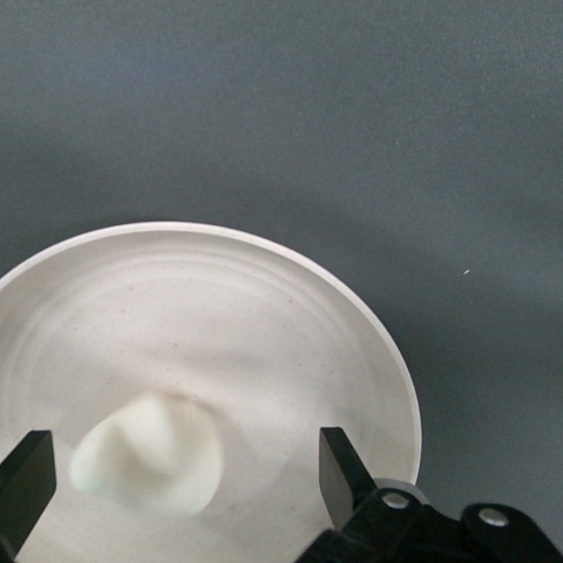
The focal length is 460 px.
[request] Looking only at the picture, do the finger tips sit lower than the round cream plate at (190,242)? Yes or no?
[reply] yes
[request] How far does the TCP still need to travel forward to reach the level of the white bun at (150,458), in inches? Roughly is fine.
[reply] 2 inches
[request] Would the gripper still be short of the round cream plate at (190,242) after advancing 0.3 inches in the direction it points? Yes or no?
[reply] yes
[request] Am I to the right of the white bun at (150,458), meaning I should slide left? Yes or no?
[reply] yes
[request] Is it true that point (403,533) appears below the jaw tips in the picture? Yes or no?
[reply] yes
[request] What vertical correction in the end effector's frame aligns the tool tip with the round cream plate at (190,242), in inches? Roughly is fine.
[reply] up 3 inches
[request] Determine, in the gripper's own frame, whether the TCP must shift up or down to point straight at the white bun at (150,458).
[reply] down
